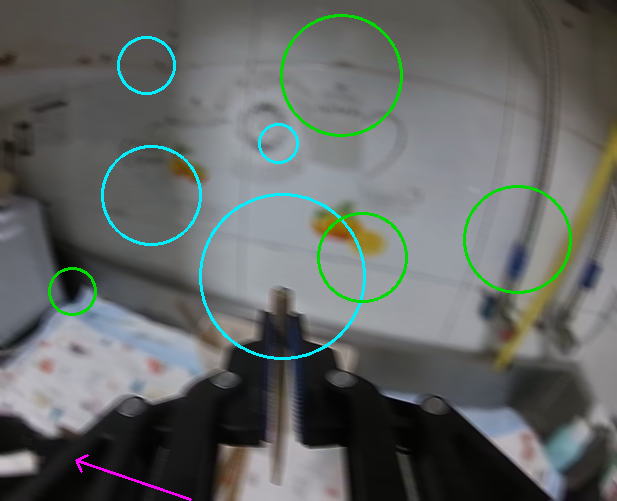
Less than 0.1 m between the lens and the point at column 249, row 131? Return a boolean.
False
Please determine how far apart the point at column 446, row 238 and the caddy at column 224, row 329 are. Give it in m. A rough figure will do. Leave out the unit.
0.32
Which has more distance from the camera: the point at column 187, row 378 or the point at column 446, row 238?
point at column 187, row 378
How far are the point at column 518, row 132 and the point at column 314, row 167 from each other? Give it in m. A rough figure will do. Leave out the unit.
0.27
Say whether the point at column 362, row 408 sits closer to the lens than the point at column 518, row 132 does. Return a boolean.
True
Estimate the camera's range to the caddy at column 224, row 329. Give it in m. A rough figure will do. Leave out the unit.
0.39
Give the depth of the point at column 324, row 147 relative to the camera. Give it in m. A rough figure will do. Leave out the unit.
0.36
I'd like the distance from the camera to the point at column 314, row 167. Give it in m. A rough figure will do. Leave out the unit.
0.37
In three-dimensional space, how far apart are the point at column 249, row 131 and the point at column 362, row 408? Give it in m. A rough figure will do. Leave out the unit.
0.37
